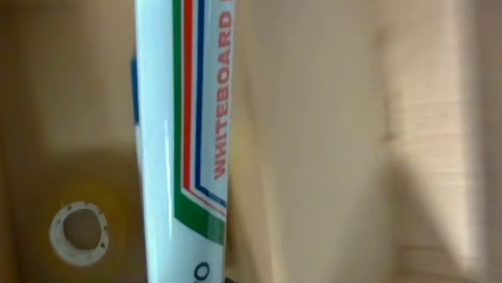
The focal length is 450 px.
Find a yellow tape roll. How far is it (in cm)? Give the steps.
Pixel: (88, 213)
Endpoints: (79, 183), (88, 280)
Size in pixels = √((88 − 79)² + (280 − 183)²) = 97 px
Physical size ≈ 6.0 cm
Distance from the camera = focal length × physical size / size in pixels = 450 × 6.0 / 97 = 27.8 cm
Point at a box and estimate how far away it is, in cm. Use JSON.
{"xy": [355, 257], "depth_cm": 22.9}
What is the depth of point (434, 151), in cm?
25.4
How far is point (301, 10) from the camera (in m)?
0.199
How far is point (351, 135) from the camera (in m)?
0.232
